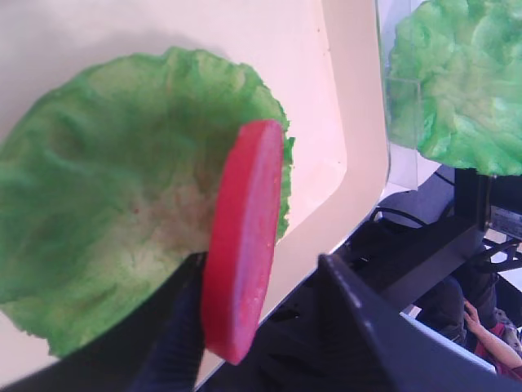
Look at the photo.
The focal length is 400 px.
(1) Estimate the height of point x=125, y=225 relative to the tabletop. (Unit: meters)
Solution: It's 0.023 m up.
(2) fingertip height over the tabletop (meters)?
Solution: The drop is 0.071 m.
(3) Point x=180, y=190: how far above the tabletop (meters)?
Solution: Its height is 0.025 m.
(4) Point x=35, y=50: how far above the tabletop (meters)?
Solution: It's 0.000 m up.
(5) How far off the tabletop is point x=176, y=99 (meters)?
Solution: It's 0.021 m up.
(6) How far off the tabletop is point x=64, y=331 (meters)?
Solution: Its height is 0.023 m.
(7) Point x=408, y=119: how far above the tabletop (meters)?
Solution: It's 0.024 m up.
